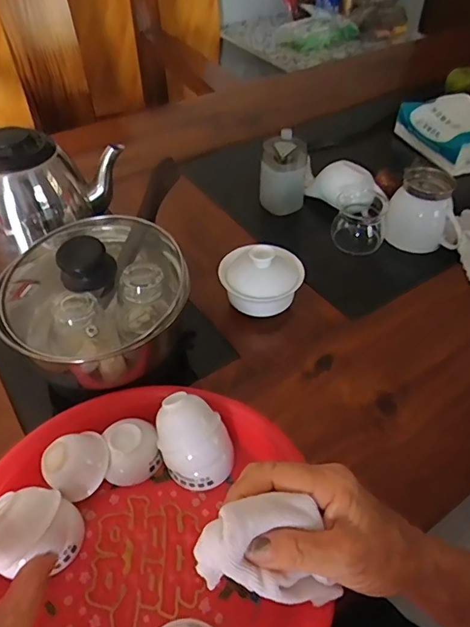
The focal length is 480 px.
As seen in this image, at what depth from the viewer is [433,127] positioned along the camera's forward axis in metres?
0.72

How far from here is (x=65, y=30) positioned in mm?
1267

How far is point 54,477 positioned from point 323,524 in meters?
0.20

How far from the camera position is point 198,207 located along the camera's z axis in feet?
2.07

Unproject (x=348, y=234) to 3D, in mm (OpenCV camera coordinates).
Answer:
(138, -95, 581)

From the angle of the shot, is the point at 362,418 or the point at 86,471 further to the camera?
the point at 362,418

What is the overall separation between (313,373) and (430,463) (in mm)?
128

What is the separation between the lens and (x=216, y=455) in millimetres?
373

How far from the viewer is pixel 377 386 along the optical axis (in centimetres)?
43.9

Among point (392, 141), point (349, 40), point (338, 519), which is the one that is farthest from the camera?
point (349, 40)

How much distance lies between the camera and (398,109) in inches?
30.76

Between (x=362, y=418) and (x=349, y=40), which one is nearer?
(x=362, y=418)

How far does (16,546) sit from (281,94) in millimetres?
778

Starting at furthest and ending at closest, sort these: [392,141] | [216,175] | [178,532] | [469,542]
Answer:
[469,542] → [392,141] → [216,175] → [178,532]

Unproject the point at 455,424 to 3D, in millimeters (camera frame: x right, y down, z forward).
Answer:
(193, 97, 410)

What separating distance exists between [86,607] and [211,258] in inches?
14.38

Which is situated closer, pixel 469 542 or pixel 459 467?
pixel 459 467

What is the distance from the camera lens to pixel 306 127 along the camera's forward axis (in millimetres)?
845

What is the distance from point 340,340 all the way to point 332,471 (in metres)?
0.22

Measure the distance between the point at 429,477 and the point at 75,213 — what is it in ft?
1.41

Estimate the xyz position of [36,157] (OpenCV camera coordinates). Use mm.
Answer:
(-192, -151, 476)

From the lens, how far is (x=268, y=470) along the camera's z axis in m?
0.28

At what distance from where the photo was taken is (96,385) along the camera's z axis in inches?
16.29
